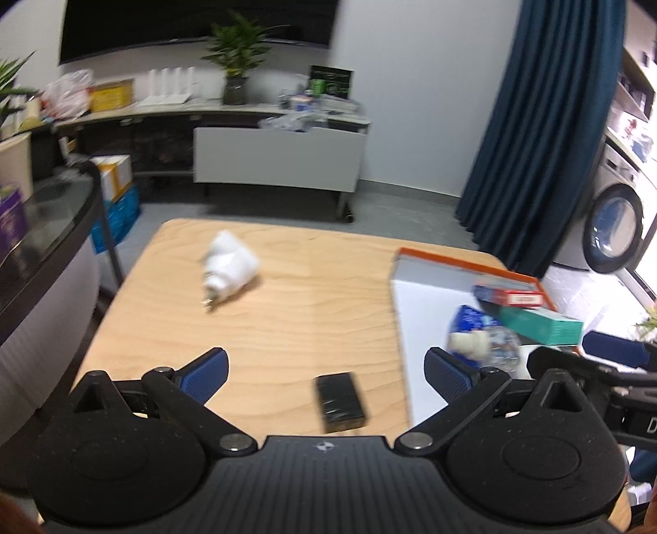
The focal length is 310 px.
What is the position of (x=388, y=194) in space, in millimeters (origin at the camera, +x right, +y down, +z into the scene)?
(352, -496, 1689)

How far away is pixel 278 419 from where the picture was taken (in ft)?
0.74

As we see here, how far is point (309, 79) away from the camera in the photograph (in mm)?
1160

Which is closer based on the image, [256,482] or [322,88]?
[256,482]

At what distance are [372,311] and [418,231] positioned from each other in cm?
116.2

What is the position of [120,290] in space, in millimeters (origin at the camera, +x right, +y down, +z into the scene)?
(-240, 11, 298)

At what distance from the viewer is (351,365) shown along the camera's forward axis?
0.28 meters

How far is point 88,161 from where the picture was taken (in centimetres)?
44.5

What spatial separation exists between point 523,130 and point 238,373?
146.4 centimetres

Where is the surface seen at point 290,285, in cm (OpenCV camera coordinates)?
(-4.3, 0.5, 35.9)

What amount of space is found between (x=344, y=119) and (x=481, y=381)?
1.17 m

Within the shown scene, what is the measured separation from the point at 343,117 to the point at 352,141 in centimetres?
16.8

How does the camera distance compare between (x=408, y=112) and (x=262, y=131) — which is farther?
(x=408, y=112)

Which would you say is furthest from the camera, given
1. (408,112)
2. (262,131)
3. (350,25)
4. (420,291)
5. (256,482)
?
(408,112)

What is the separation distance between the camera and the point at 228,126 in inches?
39.53

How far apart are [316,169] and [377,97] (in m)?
0.63

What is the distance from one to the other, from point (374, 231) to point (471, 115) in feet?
2.95

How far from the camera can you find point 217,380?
0.12m

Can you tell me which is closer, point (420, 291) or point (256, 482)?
point (256, 482)

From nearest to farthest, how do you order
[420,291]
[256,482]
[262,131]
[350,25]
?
[256,482], [420,291], [262,131], [350,25]

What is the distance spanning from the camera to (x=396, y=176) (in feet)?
5.32

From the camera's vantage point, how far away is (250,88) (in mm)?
1213

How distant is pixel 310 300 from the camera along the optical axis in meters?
0.34
